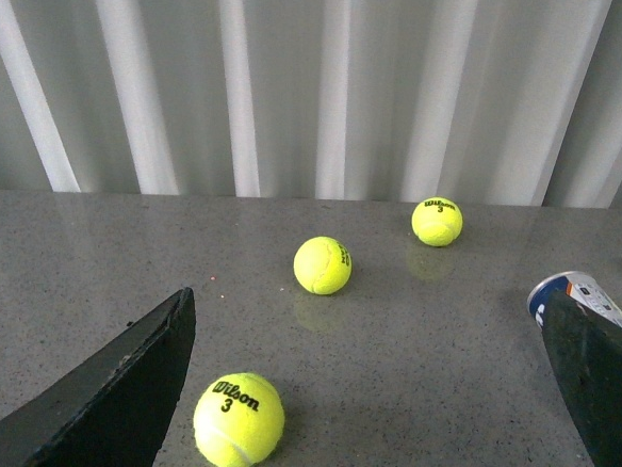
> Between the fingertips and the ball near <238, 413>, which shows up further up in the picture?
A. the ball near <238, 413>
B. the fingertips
B
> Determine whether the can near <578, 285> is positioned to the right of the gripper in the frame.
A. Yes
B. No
A
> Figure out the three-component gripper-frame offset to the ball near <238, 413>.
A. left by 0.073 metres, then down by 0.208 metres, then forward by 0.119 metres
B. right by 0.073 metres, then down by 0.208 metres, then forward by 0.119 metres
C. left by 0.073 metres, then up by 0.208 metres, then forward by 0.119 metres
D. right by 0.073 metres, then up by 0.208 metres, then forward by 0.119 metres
A
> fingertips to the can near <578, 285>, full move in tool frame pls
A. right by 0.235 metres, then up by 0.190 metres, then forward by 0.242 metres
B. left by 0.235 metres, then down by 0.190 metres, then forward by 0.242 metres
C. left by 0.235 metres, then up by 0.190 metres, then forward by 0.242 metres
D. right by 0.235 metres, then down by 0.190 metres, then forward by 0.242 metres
D
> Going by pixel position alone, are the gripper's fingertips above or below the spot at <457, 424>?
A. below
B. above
B
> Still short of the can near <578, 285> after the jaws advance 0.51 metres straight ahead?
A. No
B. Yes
A
